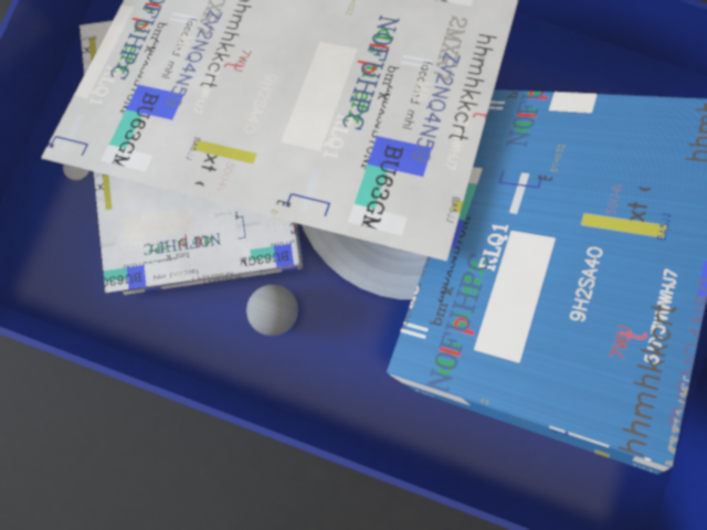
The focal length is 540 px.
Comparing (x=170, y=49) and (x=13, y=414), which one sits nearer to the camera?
(x=170, y=49)

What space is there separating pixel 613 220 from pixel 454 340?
117mm

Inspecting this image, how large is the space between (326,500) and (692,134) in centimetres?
36.3

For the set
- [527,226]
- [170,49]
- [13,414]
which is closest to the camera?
[527,226]

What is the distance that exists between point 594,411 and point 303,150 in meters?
0.239

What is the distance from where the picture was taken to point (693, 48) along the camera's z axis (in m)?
0.437

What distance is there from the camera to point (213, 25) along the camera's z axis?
0.409 metres

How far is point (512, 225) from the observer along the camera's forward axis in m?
0.340

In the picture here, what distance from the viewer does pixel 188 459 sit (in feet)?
1.418

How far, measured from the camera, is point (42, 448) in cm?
43.3

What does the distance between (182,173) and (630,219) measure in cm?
28.7

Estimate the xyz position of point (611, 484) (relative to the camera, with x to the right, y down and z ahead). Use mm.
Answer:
(205, 174, 427)

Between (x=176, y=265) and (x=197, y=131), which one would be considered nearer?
(x=197, y=131)

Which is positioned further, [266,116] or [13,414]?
[13,414]

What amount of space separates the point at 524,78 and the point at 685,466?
33.8 centimetres

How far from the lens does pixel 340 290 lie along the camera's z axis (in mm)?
444

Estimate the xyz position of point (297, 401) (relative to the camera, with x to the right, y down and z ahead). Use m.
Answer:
(-0.045, 0.110, 0.434)

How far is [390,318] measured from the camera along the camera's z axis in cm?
44.2

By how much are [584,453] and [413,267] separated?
201 mm

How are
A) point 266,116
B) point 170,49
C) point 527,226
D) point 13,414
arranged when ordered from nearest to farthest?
point 527,226
point 266,116
point 170,49
point 13,414

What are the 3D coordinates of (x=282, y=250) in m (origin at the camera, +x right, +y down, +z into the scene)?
(-0.055, -0.011, 0.414)

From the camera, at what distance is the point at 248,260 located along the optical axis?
41.4 centimetres

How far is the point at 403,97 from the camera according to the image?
37.2 cm
